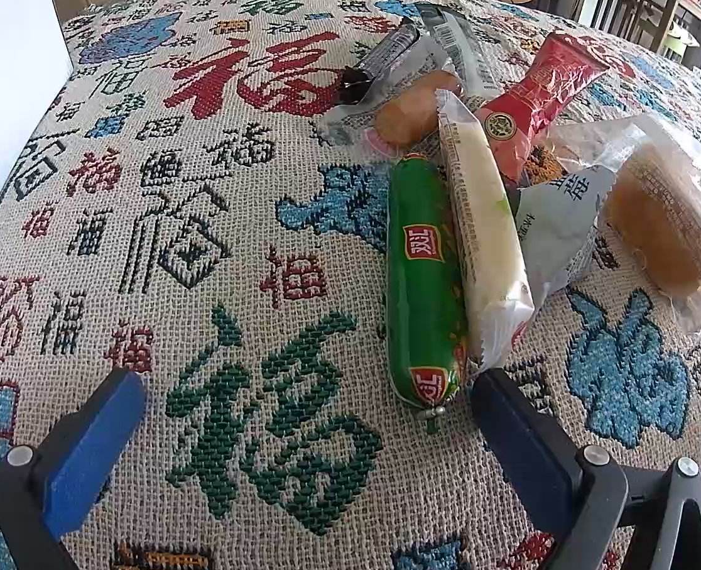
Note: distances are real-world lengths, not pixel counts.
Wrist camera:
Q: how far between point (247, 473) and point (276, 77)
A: 20.6cm
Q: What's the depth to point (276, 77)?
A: 20.3cm
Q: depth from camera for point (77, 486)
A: 5.9cm
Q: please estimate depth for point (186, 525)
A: 8.4cm
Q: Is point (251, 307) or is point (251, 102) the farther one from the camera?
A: point (251, 102)
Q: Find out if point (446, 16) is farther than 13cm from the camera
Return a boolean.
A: true
